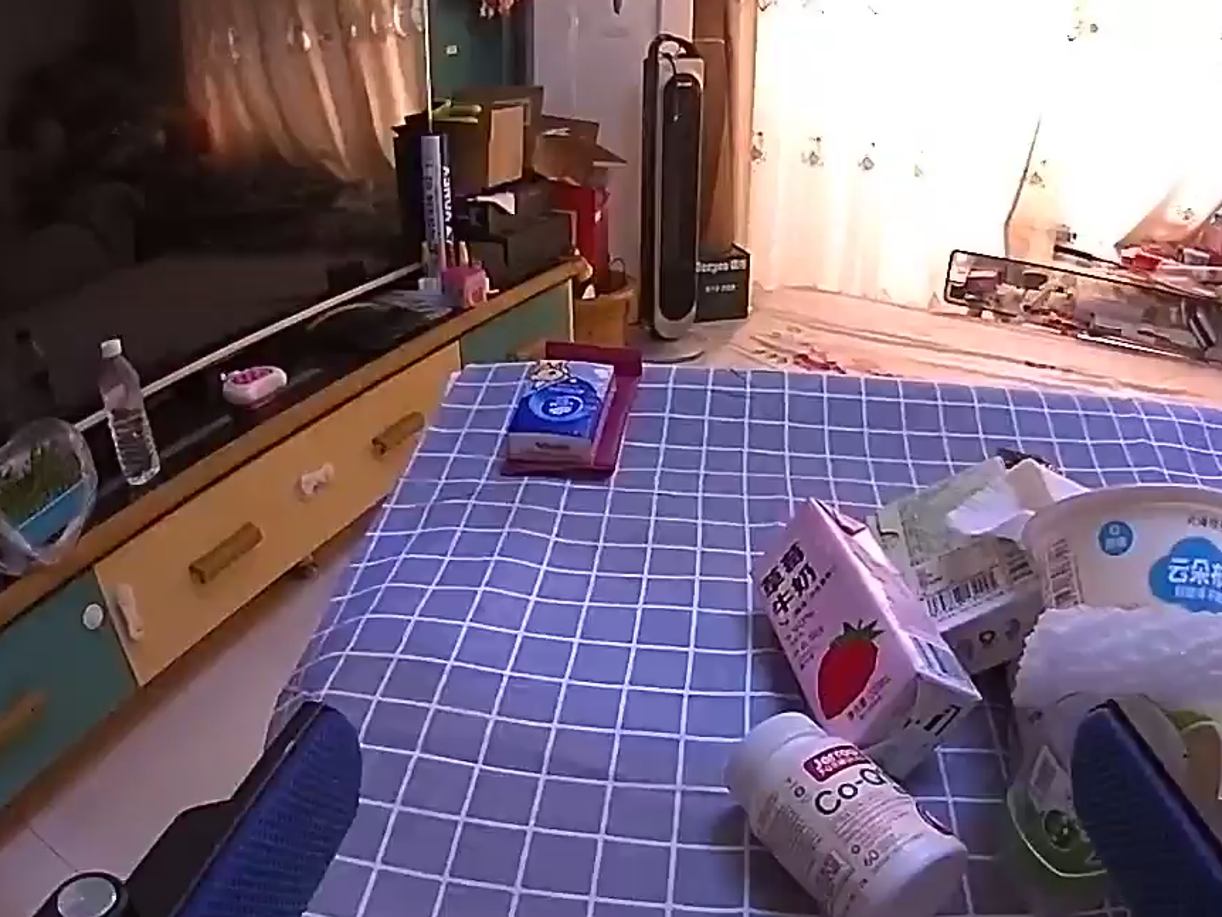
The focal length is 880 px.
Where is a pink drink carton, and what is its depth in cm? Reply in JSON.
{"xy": [879, 676], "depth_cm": 31.1}
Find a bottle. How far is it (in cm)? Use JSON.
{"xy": [824, 811], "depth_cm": 26.4}
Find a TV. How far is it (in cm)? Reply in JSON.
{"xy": [139, 139], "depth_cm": 121.1}
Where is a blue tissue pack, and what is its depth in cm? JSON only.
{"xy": [556, 420], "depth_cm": 53.3}
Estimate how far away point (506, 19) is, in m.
2.299
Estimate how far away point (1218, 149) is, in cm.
233.8
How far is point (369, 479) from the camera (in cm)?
157.4
